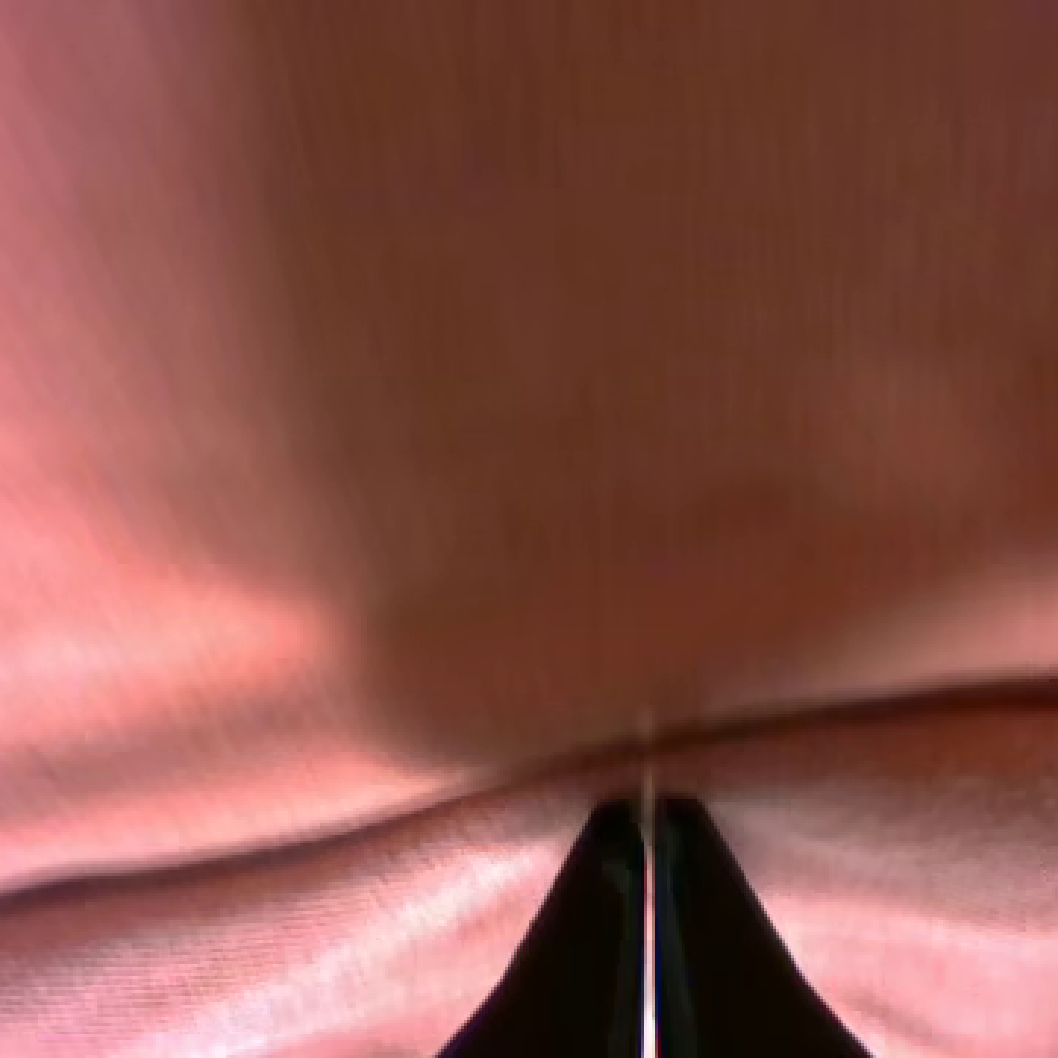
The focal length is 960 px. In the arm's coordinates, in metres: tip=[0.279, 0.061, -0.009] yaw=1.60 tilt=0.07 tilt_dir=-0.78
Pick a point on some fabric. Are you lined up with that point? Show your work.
Fabric: pixel (424, 401)
Where the gripper would land: (642, 828)
Gap right in the picture ≈ -0.018 m
Gap up in the picture ≈ 0.047 m
Picture right, in the arm's axes = (cos(yaw), sin(yaw)) = (cos(1.60), sin(1.60)) = (-0.029, 1.000)
Picture up, in the arm's axes = (-sin(yaw), cos(yaw)) = (-1.000, -0.029)
Move = gap right · picture right + gap up · picture up = -0.018 · (-0.029, 1.000) + 0.047 · (-1.000, -0.029) = (-0.046, -0.019) m
Goal = tip + move = (0.279, 0.061) + (-0.046, -0.019) = (0.233, 0.042) m
Distance to move = √((-0.046)² + (-0.019)²) = 0.050 m
Lined up (within 0.02 m)? 0.050 ≥ 0.02, so no
